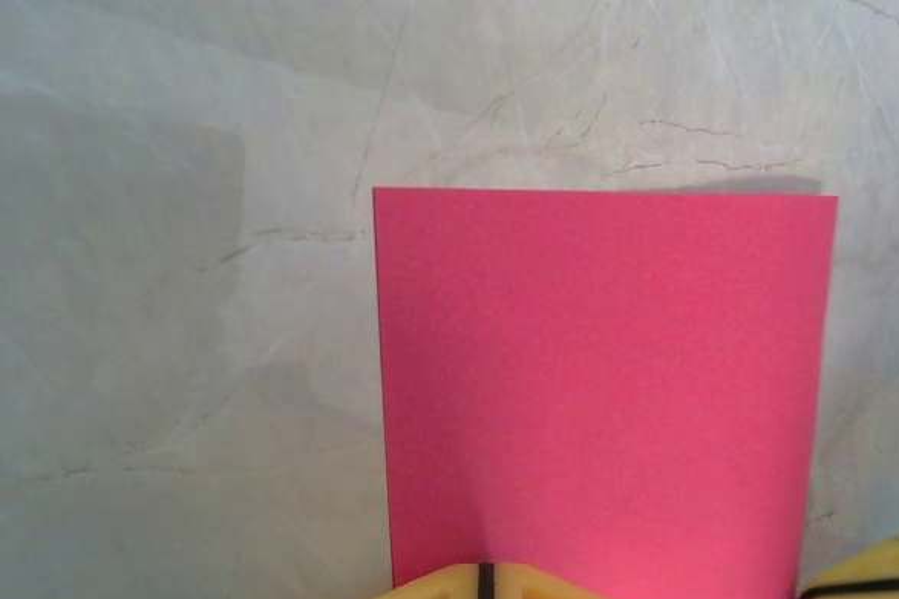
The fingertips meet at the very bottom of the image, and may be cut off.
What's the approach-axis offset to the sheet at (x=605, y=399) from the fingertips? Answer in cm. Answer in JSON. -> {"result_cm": 1.9}
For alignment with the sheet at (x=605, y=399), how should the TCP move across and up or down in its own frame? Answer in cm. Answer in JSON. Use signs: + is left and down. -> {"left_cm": -2.0, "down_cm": -2.4}
